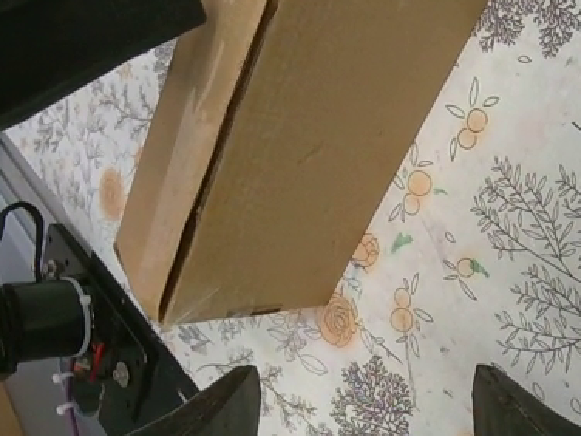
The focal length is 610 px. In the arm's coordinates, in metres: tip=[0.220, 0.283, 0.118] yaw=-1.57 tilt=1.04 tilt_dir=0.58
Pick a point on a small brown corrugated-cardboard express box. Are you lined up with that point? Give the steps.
Small brown corrugated-cardboard express box: at (297, 101)
Going straight down, the gripper lands at: (559, 340)
Error right in the image ~ -0.061 m
Error up in the image ~ 0.083 m
Image right, in the arm's axes = (cos(yaw), sin(yaw)) = (cos(-1.57), sin(-1.57)) = (0.001, -1.000)
Image up, in the arm's axes = (-sin(yaw), cos(yaw)) = (1.000, 0.001)
Move = error right * image right + error up * image up = -0.061 * (0.001, -1.000) + 0.083 * (1.000, 0.001) = (0.083, 0.061) m
Goal = tip + move = (0.220, 0.283) + (0.083, 0.061) = (0.303, 0.344) m
Length of the move = sqrt(0.083**2 + 0.061**2) = 0.103 m
Lined up (within 0.02 m)? 0.103 >= 0.02, so no
